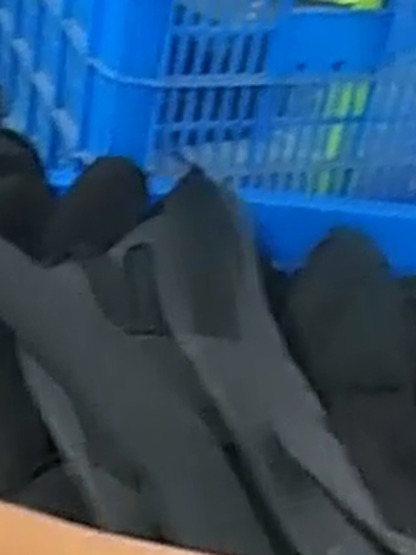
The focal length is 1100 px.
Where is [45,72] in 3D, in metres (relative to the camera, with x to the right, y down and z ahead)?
(-0.156, -0.196, 1.031)

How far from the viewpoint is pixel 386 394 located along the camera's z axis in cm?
74.2

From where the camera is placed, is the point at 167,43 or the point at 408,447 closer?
the point at 408,447

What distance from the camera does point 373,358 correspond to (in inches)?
29.58

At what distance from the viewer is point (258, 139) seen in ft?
3.168

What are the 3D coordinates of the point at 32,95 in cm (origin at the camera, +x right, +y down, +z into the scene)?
(-17.8, -18.3, 108.9)

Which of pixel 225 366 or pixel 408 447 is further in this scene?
pixel 408 447

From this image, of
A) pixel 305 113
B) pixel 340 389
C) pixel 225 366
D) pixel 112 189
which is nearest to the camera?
pixel 225 366

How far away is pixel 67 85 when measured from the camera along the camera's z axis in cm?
97.4

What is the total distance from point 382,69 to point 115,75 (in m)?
0.245

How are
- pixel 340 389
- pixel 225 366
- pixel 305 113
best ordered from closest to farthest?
pixel 225 366, pixel 340 389, pixel 305 113

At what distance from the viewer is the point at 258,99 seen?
92.4 centimetres

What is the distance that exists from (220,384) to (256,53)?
0.368m

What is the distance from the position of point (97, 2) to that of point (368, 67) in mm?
248

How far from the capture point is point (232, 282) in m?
0.705

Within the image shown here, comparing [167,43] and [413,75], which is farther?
[413,75]

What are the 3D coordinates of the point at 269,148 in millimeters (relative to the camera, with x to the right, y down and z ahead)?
(55, -115, 974)

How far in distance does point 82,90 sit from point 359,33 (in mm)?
244

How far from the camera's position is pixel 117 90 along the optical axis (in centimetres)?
89.9

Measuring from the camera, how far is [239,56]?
0.909m

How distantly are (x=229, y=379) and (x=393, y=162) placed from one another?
0.449 meters

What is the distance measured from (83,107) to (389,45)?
273mm

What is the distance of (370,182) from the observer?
1032 millimetres
